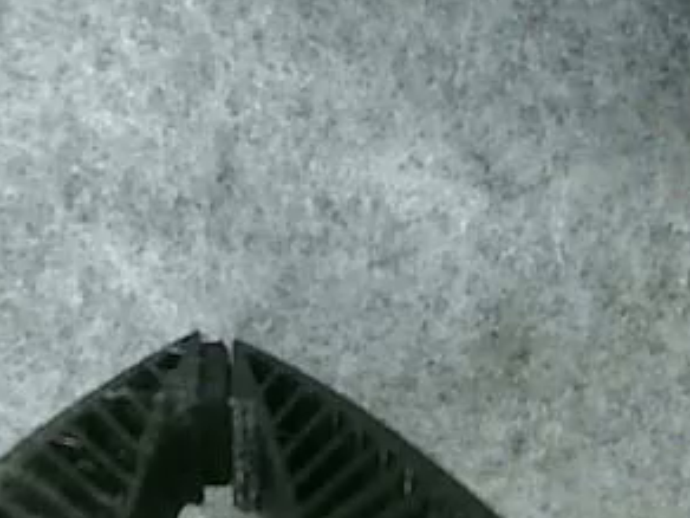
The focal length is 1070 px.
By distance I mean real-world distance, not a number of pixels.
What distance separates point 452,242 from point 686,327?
0.033m

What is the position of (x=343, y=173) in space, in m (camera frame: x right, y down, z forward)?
(0.000, -0.011, 0.138)

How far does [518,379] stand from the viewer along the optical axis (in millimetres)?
140

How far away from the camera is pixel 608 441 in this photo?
0.141 meters

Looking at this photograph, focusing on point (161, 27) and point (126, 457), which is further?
point (161, 27)

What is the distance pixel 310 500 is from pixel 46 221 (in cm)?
5.4

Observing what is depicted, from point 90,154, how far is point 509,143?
0.054 m

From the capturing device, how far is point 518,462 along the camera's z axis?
5.51 inches

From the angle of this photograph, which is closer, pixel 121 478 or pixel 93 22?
pixel 121 478

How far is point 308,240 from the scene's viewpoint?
0.137m

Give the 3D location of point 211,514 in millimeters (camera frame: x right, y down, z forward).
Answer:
(-17, 32, 136)

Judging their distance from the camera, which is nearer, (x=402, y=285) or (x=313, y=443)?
(x=313, y=443)

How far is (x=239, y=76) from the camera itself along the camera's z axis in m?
0.136

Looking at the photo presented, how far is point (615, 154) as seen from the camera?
0.142 metres

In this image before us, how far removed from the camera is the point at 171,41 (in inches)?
5.34

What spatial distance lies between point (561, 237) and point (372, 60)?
1.32 inches

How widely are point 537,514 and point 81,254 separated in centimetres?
6.7

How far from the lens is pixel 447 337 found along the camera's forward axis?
139mm

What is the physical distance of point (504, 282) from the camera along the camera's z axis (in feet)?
0.459

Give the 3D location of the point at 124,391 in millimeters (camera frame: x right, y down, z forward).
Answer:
(-24, 14, 116)

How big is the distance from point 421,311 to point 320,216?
18 millimetres
